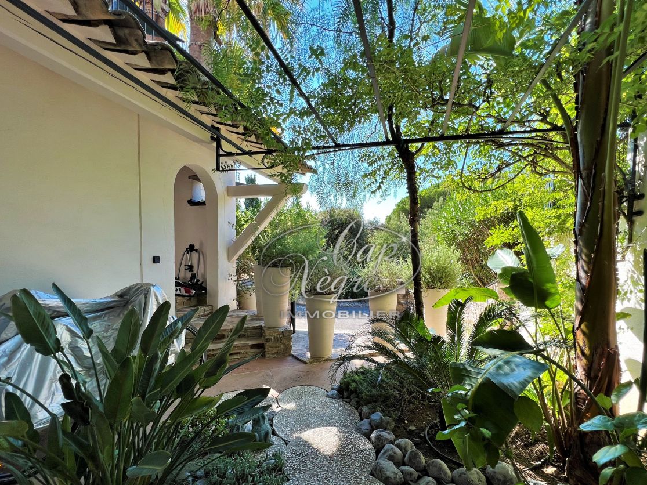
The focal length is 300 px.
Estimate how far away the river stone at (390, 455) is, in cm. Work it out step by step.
Edge pixels: (379, 452), (403, 463)
Actual size ≈ 16.0 cm
Apparent size = sqrt((403 - 379)^2 + (463 - 452)^2) = 26 px
Depth = focal length * actual size / apparent size = 300 * 16.0 / 26 = 184.6 cm
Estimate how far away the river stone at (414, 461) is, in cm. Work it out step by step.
Edge pixels: (405, 455), (425, 466)
Actual size ≈ 13.7 cm
Apparent size = sqrt((425 - 405)^2 + (466 - 455)^2) = 23 px
Depth = focal length * actual size / apparent size = 300 * 13.7 / 23 = 178.7 cm
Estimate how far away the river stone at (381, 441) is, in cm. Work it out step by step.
Edge pixels: (371, 443), (392, 432)
Actual size ≈ 15.9 cm
Apparent size = sqrt((392 - 371)^2 + (443 - 432)^2) = 24 px
Depth = focal length * actual size / apparent size = 300 * 15.9 / 24 = 198.8 cm
